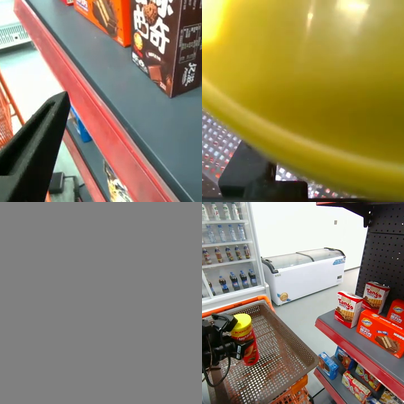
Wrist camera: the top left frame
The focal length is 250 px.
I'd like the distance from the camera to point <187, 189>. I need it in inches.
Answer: 8.1 inches.
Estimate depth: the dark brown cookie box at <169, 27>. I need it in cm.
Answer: 25.8 centimeters.
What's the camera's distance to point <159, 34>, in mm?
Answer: 279 millimeters.
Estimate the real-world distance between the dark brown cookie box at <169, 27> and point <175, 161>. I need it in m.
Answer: 0.139 meters.
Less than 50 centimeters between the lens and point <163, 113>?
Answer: Yes.
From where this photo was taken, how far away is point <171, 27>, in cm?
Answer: 25.6 centimeters.
